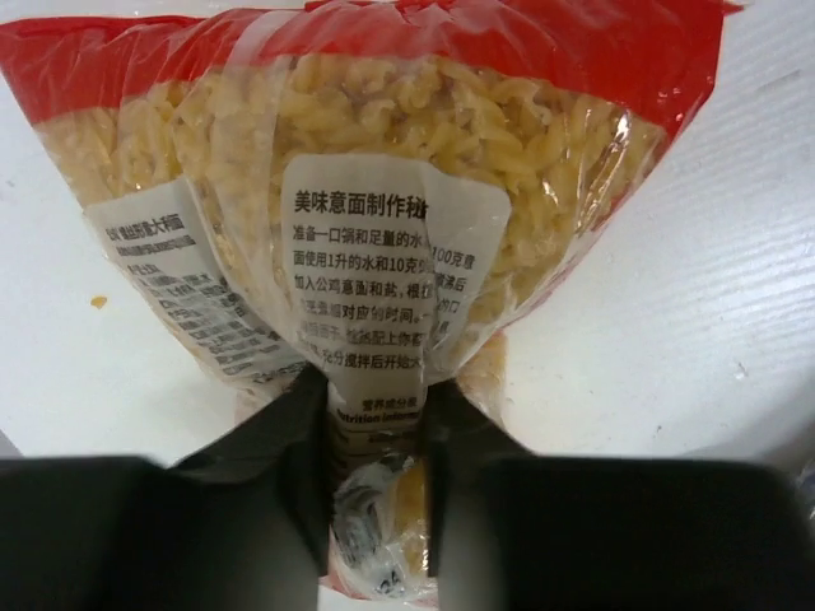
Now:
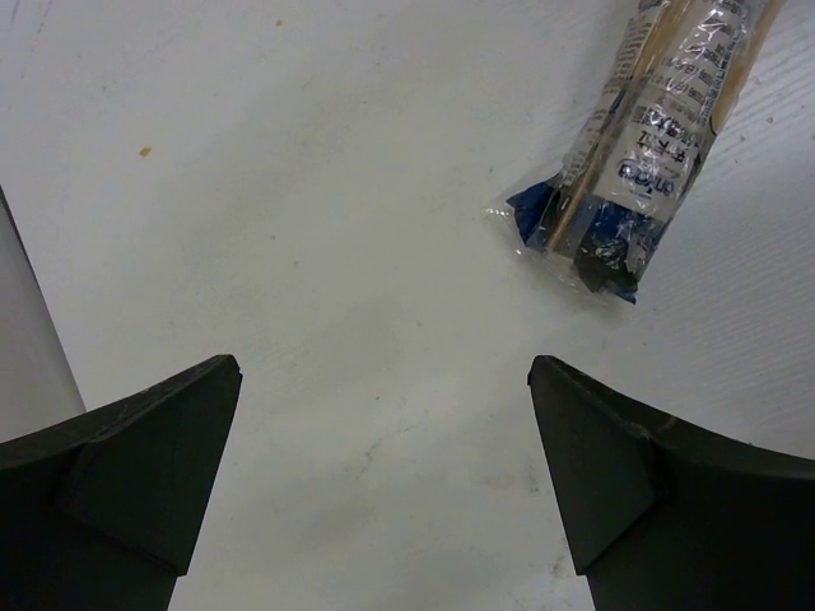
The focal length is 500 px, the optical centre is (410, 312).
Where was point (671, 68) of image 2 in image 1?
out of view
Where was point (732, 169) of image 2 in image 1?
out of view
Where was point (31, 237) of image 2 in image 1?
out of view
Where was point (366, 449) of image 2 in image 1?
out of view
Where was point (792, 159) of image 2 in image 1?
out of view
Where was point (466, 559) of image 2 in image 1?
out of view
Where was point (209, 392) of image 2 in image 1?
on the gripper
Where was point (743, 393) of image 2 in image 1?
out of view
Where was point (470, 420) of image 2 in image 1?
out of view
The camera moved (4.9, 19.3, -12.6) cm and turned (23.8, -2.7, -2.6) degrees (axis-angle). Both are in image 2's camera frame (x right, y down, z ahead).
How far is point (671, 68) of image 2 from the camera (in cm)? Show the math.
Same point in image 1: out of view, so can't triangulate
Depth by eye ≈ 20.4 cm
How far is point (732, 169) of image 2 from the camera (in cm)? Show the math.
Same point in image 1: out of view, so can't triangulate
Depth by eye ≈ 23.5 cm
